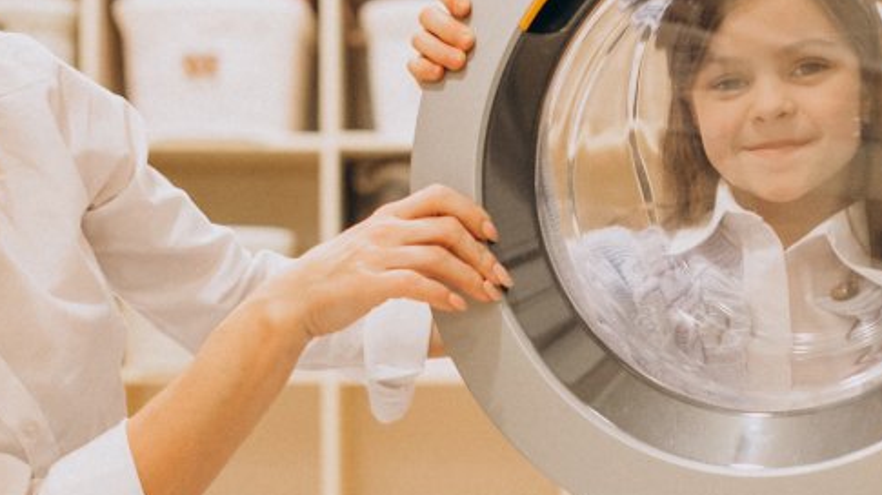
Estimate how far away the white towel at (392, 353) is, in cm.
128.0
